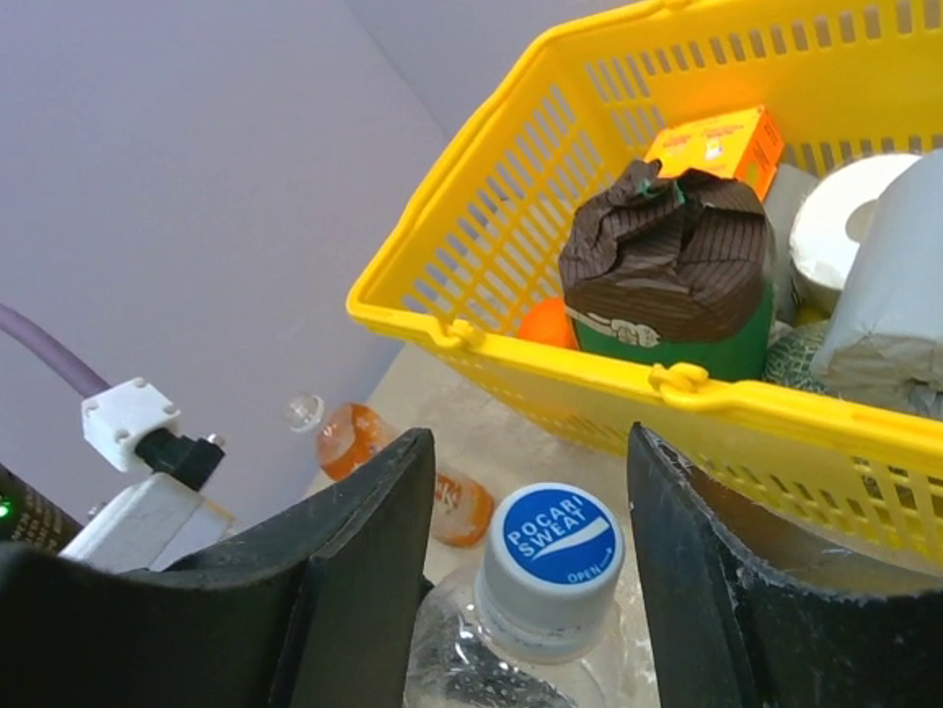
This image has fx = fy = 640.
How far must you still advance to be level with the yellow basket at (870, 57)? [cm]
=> 34.1 cm.
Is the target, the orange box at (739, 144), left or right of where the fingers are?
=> Right, that's it.
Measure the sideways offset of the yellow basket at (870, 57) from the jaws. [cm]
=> Should be 22.3 cm to the right.
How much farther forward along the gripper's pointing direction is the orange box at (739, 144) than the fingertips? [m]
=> The orange box at (739, 144): 0.350 m.
